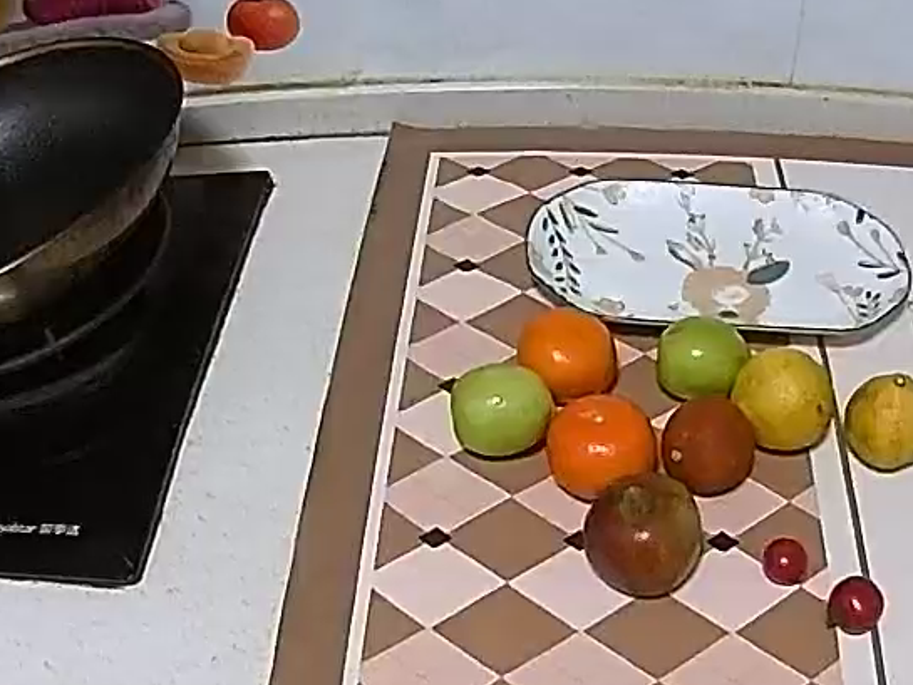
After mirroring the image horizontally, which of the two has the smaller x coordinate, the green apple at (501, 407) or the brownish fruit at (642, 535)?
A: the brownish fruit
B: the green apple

A

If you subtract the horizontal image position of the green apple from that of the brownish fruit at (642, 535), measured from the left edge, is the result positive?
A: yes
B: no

A

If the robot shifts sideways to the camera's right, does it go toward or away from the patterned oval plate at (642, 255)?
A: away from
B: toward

B

